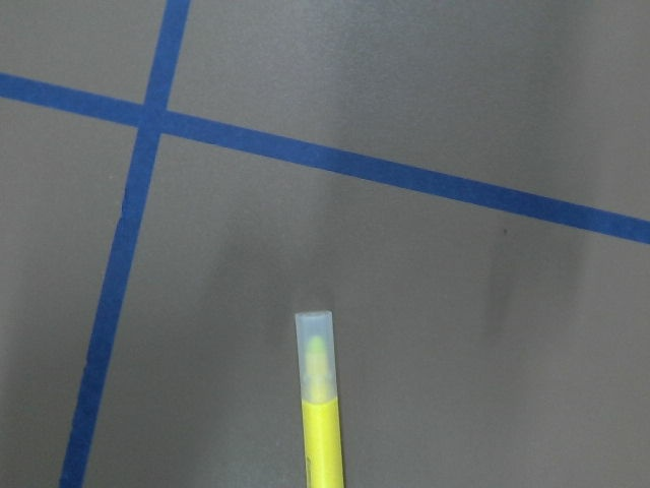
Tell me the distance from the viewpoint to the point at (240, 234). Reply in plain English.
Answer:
The range from the camera to the point at (240, 234) is 205 mm.
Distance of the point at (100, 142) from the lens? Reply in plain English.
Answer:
From the lens, the point at (100, 142) is about 202 mm away.
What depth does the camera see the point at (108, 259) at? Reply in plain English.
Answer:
The depth of the point at (108, 259) is 204 mm.
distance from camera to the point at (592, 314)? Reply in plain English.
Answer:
The point at (592, 314) sits 209 mm from the camera.
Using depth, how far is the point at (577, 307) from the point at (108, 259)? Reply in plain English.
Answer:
The point at (577, 307) and the point at (108, 259) are 208 mm apart.
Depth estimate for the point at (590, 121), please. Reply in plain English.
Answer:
The distance from the camera to the point at (590, 121) is 207 mm.
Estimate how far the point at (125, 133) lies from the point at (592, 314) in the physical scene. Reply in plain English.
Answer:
The vector from the point at (592, 314) to the point at (125, 133) has a length of 221 mm.
